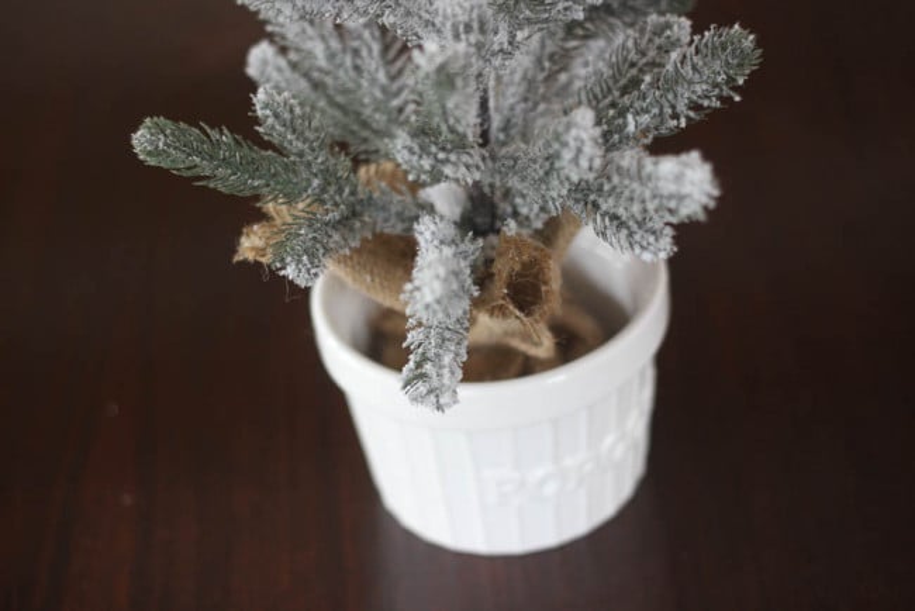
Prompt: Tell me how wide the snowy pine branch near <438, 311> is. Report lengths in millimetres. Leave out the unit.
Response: 18

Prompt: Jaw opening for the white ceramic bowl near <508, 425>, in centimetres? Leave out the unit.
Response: 11.1

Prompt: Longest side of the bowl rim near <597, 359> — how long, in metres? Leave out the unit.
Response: 0.118

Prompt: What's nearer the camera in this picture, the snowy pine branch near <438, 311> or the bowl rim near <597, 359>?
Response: snowy pine branch

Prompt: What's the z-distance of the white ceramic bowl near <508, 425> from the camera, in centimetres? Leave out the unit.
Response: 49.7

